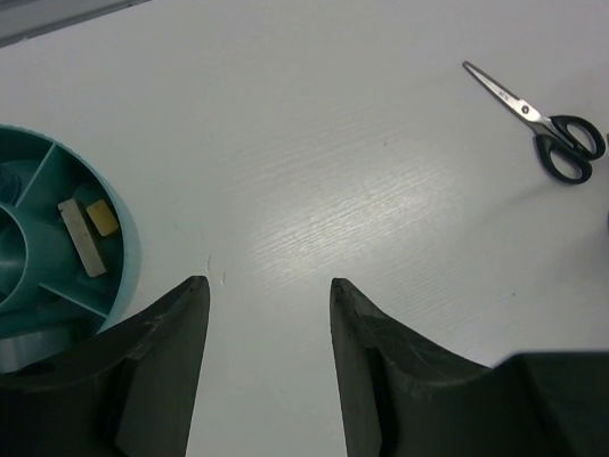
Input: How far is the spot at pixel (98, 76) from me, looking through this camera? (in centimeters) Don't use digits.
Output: Thirty-four centimetres.
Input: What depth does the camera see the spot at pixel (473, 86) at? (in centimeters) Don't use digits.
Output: Forty-one centimetres.
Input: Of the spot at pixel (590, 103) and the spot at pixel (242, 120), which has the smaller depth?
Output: The spot at pixel (242, 120).
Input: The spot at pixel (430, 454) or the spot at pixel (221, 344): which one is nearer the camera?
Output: The spot at pixel (430, 454).
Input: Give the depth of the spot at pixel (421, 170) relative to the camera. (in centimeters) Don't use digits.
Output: Thirty-nine centimetres.
